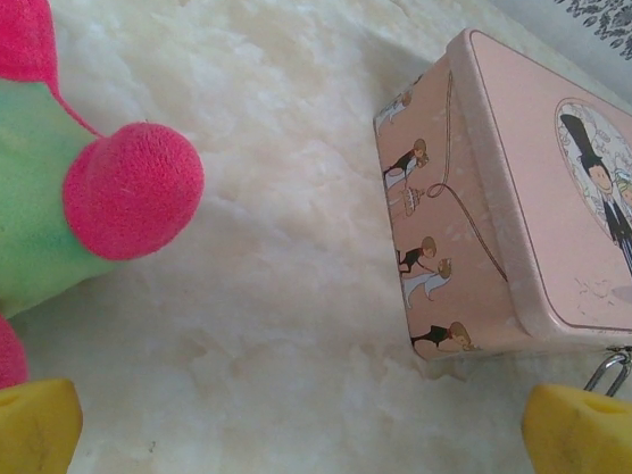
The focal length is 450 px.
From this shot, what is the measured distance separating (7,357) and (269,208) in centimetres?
14.8

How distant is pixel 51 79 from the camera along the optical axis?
149 millimetres

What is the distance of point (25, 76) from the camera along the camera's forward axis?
0.140 metres

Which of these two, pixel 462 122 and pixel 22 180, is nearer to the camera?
pixel 22 180

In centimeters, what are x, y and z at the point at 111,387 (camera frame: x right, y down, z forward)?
(-7.9, 5.8, 16.8)

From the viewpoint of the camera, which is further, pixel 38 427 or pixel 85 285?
pixel 85 285

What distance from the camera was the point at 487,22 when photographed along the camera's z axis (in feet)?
1.631

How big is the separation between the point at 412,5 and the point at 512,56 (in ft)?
0.588

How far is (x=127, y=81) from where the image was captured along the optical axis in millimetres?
223

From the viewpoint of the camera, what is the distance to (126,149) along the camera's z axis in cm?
11.9

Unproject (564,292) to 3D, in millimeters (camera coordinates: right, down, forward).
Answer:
(112, 25, 205)

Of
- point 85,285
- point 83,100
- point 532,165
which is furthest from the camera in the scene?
point 532,165

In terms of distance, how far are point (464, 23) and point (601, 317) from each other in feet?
1.178

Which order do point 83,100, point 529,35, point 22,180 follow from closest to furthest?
point 22,180
point 83,100
point 529,35

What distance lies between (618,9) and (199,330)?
2.079 feet

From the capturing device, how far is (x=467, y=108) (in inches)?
9.59

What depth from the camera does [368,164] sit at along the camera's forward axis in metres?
0.299

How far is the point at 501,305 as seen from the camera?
21.2cm

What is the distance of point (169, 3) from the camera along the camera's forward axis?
25.7cm

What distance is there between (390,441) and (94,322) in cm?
15.4

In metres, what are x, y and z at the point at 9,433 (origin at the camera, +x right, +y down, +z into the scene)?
(-0.051, 0.032, 0.071)

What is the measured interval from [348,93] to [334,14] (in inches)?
3.01

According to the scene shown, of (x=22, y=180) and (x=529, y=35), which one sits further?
(x=529, y=35)
